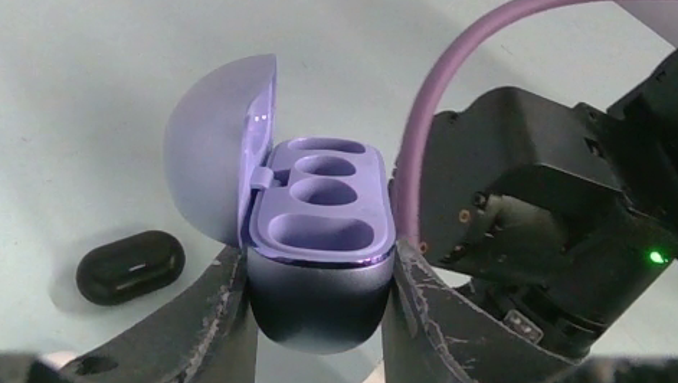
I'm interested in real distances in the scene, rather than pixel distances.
Operator: how far point (x=121, y=290) from point (x=159, y=150)
Reply in plain English.
Robot: From point (x=121, y=290) to point (x=159, y=150) it is 12.9 centimeters.
Operator: If I'm looking through this camera, how far away is point (x=226, y=45)? Reply in plain English.
Robot: Point (x=226, y=45) is at a depth of 55.9 centimeters.
Operator: what is distance of point (x=199, y=307) to the camera
Reply in plain English.
Robot: The camera sees point (x=199, y=307) at a depth of 9.2 centimeters.
Operator: How far off is point (x=121, y=290) from whoever took this picture? Reply in plain English.
Robot: The range from the camera to point (x=121, y=290) is 37.9 centimeters.
Operator: Estimate the camera's range to point (x=518, y=166). Reply in plain English.
Robot: The distance from the camera to point (x=518, y=166) is 19.3 centimeters.
Operator: Could you estimate how far point (x=159, y=150) is from the camera? Reply in plain English.
Robot: Measured from the camera, point (x=159, y=150) is 47.0 centimeters away.
Operator: How far back from the lens is point (x=567, y=180)? Reply in plain English.
Robot: Looking through the camera, point (x=567, y=180) is about 20.1 centimeters away.
Operator: how far away is point (x=203, y=200) from the camera in this shot
Reply in plain English.
Robot: The range from the camera to point (x=203, y=200) is 10.7 centimeters.
